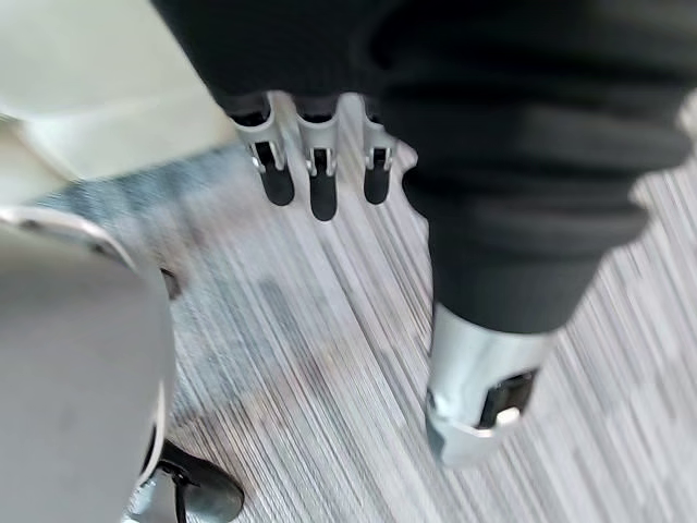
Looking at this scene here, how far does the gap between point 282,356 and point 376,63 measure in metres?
0.534

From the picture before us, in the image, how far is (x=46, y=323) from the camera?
14.6 cm

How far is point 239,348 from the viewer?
0.528 meters

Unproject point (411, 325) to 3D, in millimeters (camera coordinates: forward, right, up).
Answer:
(605, 97, -100)

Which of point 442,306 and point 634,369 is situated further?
point 634,369

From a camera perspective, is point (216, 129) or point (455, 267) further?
point (216, 129)

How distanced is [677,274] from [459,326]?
3.605ft

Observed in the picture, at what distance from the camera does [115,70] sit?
0.895 feet

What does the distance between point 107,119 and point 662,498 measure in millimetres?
1181

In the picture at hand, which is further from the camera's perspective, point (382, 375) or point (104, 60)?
point (382, 375)

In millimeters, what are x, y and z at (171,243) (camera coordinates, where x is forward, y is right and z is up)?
(519, -292, 42)

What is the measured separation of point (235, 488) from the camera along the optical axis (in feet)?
1.662

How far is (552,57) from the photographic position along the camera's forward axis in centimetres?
4.2

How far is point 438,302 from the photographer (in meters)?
0.072

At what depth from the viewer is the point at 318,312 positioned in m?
0.565

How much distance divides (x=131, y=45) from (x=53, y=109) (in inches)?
3.58

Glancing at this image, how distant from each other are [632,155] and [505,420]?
0.194ft

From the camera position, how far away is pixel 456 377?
72 millimetres

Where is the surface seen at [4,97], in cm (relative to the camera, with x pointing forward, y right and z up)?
(24.5, -26.6, 13.0)

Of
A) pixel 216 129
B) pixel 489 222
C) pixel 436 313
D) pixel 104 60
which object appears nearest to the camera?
pixel 489 222

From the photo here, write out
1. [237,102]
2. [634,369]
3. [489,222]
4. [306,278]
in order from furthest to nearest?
[634,369] → [306,278] → [237,102] → [489,222]

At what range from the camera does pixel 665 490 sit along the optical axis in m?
0.720

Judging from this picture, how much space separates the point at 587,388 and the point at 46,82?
92.5 centimetres
